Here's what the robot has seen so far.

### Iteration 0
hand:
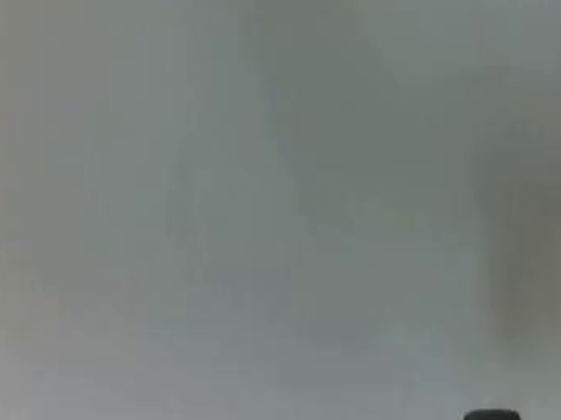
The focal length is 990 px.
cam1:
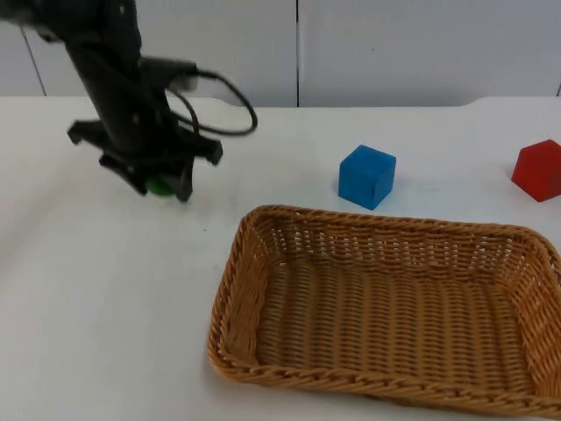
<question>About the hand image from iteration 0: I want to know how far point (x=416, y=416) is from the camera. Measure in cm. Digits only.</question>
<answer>15.9</answer>
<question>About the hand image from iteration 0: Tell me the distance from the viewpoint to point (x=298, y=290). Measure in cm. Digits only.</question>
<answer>15.5</answer>

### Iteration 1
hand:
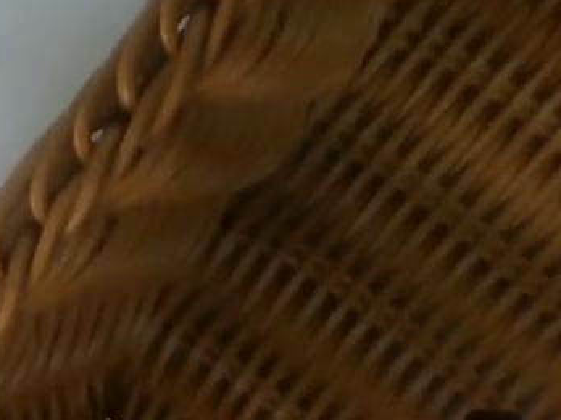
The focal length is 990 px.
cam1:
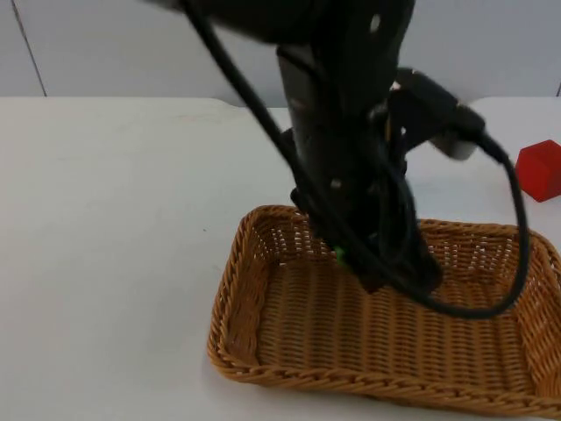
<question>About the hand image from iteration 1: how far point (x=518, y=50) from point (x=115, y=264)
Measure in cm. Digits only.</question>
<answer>9.0</answer>
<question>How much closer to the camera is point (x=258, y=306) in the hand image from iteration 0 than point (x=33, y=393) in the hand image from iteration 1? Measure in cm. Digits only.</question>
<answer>4.2</answer>
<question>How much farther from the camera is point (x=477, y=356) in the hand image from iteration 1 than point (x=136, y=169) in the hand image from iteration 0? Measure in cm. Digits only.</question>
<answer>5.2</answer>
